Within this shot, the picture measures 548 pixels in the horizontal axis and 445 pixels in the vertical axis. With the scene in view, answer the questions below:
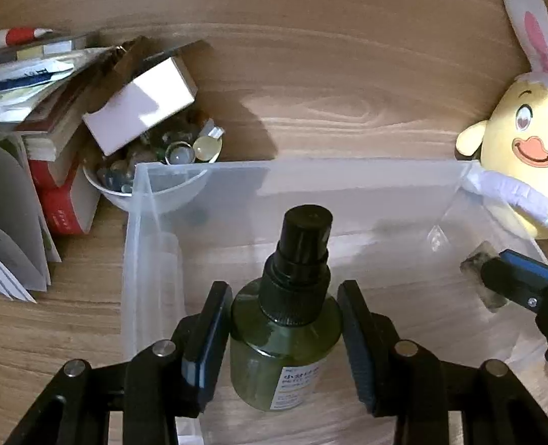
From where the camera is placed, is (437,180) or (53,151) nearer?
(53,151)

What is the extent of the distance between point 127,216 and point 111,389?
19.2 centimetres

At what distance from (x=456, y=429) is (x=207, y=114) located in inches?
12.08

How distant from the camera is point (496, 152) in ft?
0.846

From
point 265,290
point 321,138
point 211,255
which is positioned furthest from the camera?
point 321,138

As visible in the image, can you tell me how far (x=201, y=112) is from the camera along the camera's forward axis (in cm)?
24.0

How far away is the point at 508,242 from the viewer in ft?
0.625

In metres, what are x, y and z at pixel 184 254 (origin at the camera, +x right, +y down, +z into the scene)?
(-0.065, 0.024, 0.218)

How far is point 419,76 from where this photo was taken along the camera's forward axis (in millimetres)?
261

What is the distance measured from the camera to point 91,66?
0.507ft

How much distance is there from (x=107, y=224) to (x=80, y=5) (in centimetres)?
18.4

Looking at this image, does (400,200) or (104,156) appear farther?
(400,200)

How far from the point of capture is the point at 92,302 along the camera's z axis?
18.4 cm

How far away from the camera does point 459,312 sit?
0.683 ft

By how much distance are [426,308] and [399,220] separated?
0.082m

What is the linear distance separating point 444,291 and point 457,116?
212mm

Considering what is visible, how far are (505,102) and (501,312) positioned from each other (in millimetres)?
221

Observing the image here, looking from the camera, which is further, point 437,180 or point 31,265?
point 437,180

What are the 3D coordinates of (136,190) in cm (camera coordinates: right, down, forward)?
(-7.3, -1.6, 15.1)

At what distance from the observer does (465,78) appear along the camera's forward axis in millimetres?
264

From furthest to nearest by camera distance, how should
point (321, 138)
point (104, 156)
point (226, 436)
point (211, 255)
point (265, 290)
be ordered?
1. point (321, 138)
2. point (211, 255)
3. point (104, 156)
4. point (226, 436)
5. point (265, 290)

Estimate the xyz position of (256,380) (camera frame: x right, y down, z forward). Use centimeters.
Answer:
(-0.7, 5.9, 10.5)

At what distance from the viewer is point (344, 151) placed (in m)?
0.320
